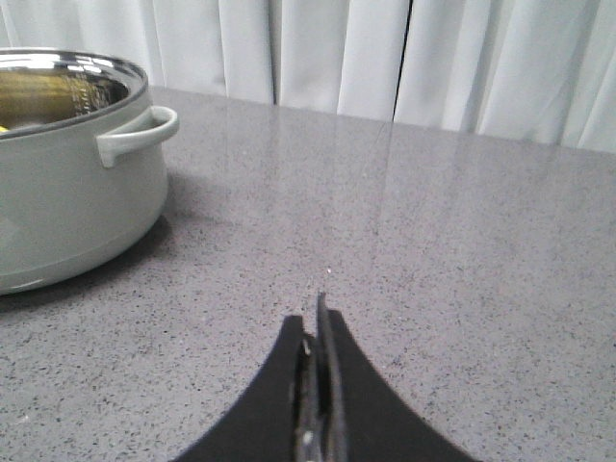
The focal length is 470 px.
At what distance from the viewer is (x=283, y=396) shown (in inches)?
3.07

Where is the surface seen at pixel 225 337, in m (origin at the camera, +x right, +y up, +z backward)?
(-0.058, -0.085, -0.344)

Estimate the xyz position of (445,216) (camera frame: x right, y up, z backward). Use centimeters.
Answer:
(14.9, 0.4, -50.5)

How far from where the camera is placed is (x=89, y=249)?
0.36m

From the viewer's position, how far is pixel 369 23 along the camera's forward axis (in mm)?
679

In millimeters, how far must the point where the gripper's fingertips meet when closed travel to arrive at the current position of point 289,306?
261

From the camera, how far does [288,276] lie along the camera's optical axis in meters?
0.41

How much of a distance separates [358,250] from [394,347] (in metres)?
0.12

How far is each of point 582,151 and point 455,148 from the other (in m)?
0.18

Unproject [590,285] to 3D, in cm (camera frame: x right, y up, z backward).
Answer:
(24.8, -5.7, -41.7)

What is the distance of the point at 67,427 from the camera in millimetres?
279

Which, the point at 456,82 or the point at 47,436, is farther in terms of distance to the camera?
the point at 456,82

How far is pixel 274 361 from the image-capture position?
9.0 cm

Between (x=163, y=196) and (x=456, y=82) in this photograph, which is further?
(x=456, y=82)

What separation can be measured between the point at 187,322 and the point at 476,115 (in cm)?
55.4

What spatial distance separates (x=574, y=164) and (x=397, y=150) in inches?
9.18

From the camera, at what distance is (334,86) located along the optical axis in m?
0.76

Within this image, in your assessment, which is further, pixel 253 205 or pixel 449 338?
pixel 253 205

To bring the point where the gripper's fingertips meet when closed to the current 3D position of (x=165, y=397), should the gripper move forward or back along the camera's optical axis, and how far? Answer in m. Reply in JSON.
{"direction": "forward", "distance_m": 0.184}

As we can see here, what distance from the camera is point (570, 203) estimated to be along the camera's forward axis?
1.775 ft

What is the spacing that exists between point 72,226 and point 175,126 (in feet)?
0.34

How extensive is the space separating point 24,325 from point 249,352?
0.542 ft

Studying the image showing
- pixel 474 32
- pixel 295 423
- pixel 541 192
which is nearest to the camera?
pixel 295 423

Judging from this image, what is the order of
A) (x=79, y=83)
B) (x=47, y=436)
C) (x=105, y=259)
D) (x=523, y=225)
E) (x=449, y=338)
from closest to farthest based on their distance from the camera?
1. (x=47, y=436)
2. (x=449, y=338)
3. (x=105, y=259)
4. (x=79, y=83)
5. (x=523, y=225)

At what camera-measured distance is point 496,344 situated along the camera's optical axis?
351 millimetres

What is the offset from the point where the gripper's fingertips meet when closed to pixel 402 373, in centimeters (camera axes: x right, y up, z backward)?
(6.3, -7.3, -20.7)

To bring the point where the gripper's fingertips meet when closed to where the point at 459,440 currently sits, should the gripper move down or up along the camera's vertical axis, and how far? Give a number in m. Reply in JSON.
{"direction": "down", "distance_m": 0.099}
